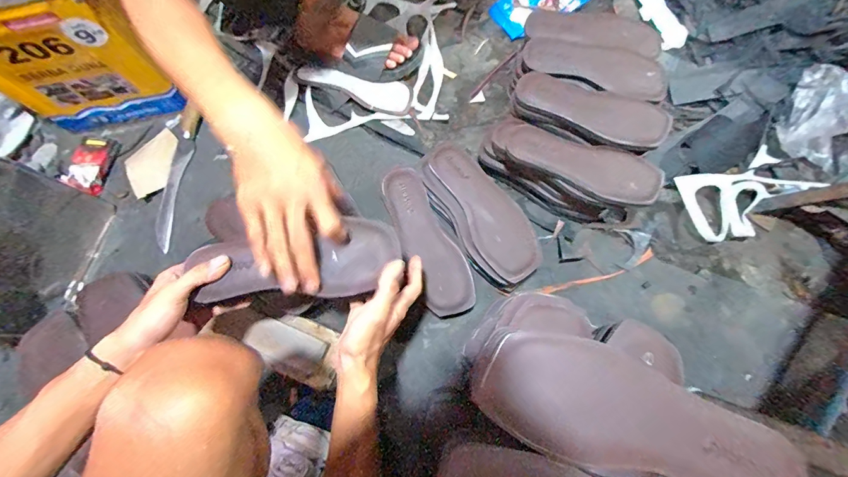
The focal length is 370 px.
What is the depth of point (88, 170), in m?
0.66
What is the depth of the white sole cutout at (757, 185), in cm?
64.4
